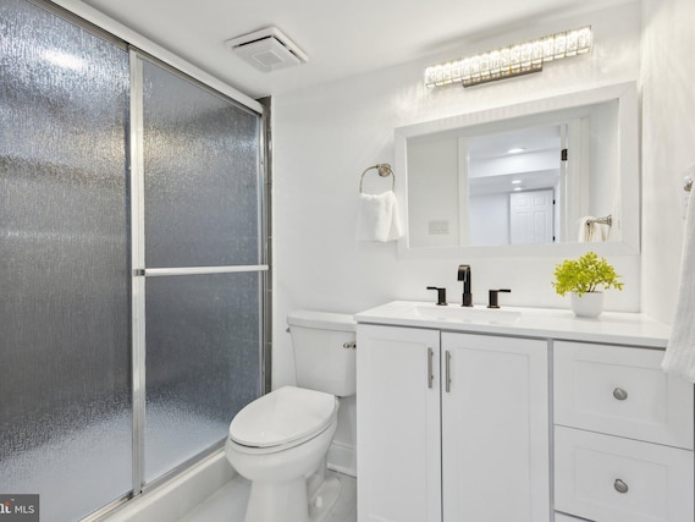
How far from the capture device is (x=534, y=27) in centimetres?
159

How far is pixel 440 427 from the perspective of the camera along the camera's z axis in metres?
1.30

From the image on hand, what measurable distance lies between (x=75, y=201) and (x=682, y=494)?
213 cm

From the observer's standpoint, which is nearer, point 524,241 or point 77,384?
point 77,384

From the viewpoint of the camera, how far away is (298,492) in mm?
1556

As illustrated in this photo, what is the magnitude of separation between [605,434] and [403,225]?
45.1 inches

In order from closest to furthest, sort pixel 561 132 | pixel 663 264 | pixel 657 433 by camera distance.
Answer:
pixel 657 433 → pixel 663 264 → pixel 561 132

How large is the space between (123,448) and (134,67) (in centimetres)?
158

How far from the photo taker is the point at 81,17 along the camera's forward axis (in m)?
1.34

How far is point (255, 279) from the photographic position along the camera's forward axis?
2220mm

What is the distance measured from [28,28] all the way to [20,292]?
88 cm

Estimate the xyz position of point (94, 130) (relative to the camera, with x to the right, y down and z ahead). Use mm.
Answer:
(-974, -503, 1396)

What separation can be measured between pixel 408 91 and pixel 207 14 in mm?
977

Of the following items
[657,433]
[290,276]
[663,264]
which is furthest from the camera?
[290,276]

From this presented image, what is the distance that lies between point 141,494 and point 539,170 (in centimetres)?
218

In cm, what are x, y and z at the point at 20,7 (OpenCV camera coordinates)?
(-108, -83, 119)

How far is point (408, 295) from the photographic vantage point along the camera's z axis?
6.12 feet

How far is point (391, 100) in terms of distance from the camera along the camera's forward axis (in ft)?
6.26

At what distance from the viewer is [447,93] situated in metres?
1.77

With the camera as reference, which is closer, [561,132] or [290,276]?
[561,132]

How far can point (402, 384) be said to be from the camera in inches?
53.8

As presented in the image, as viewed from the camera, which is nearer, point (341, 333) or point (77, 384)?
point (77, 384)

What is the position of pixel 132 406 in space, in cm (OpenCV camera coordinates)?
(-89, 60, 150)
